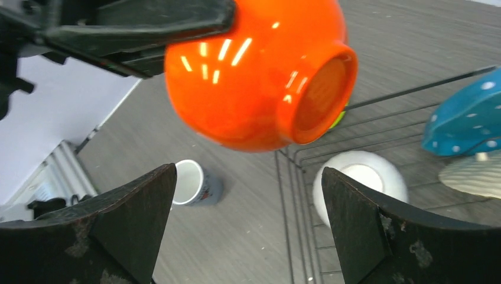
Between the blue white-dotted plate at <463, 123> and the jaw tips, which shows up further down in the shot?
the jaw tips
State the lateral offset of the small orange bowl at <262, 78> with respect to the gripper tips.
0.3 inches right
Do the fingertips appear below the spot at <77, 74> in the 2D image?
yes
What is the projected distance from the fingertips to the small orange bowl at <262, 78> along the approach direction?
about 0.4 inches
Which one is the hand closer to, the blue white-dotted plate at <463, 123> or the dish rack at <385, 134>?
the blue white-dotted plate
